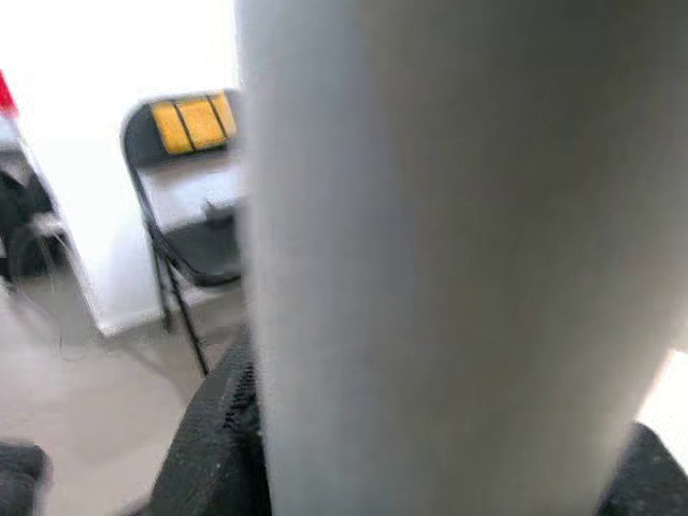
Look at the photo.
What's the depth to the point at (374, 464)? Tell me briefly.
That's 6.0 cm.
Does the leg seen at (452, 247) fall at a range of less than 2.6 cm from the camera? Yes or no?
no
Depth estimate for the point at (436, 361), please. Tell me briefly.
Around 5.3 cm.
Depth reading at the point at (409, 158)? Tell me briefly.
About 4.4 cm from the camera.
